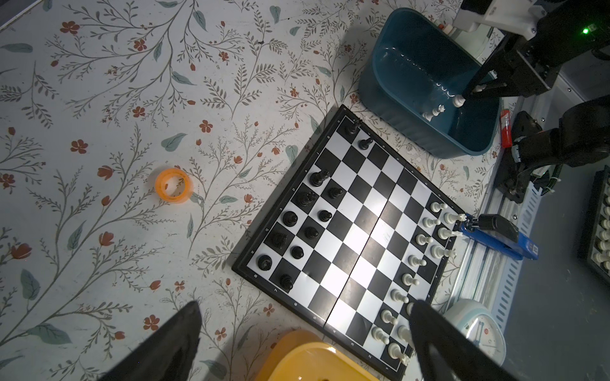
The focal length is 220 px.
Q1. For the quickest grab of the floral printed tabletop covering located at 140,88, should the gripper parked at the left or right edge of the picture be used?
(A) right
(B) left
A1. (B) left

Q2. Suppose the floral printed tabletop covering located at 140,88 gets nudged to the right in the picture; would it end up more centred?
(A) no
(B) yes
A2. (B) yes

